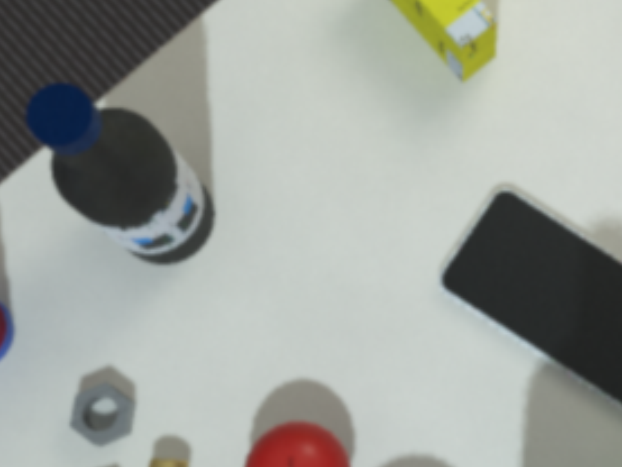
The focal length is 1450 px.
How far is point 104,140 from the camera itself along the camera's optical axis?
2.352 ft

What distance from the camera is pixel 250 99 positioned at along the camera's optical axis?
36.49 inches

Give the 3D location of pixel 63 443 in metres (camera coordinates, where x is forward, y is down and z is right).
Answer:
(0.898, 0.125, -0.144)

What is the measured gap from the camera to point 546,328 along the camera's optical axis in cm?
87.1

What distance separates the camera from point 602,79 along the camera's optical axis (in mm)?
905

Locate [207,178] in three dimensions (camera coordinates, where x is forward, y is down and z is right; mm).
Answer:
(920, -34, -62)

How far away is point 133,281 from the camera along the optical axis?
913 millimetres

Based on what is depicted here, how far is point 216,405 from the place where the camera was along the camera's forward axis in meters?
0.892

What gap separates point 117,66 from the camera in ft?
6.116

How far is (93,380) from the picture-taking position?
2.965ft

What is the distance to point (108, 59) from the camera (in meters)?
1.867
